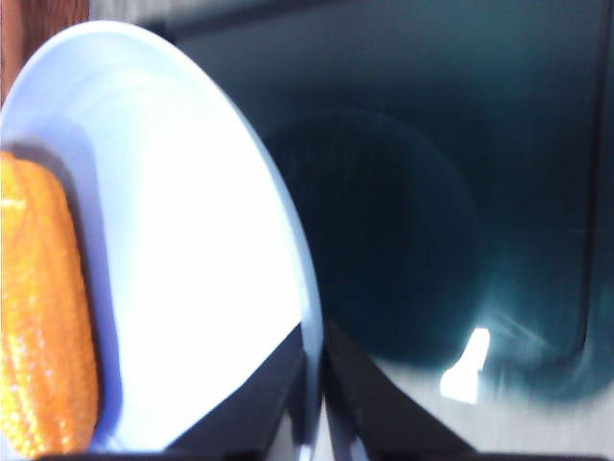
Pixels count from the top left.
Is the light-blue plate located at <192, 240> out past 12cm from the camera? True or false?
true
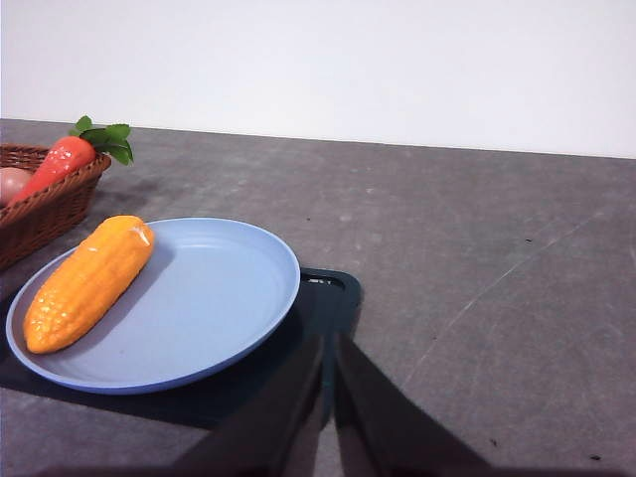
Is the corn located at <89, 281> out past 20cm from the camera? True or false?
true
